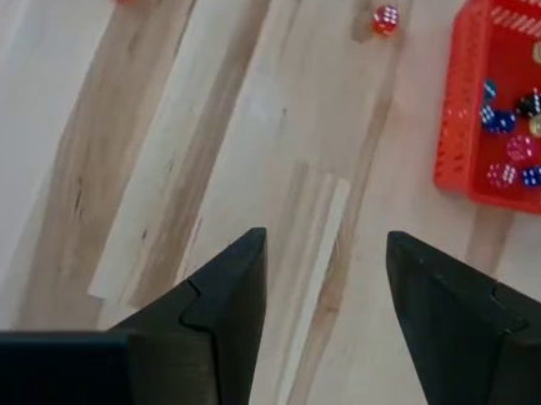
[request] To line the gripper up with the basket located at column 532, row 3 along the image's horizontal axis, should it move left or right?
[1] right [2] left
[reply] [1] right
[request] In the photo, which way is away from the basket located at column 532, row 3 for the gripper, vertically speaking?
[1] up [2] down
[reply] [2] down
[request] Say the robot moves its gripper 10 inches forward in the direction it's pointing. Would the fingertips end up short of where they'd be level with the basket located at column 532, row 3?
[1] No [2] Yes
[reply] [1] No
